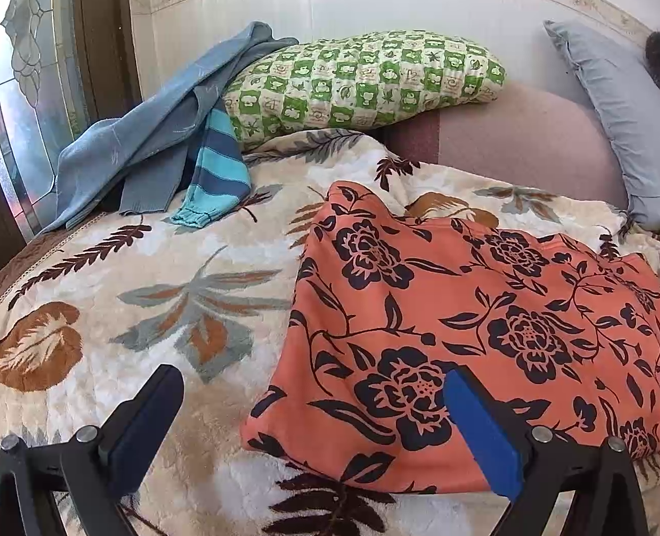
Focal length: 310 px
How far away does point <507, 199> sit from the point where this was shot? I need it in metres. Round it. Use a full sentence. The distance from the camera to point <507, 199> is 0.46 m.
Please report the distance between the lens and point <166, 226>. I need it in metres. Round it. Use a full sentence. The camera sees point <166, 226> at a depth of 0.37 m.
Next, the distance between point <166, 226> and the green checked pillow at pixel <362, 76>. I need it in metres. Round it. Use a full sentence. The actual distance between point <166, 226> and the green checked pillow at pixel <362, 76> is close to 0.39 m.
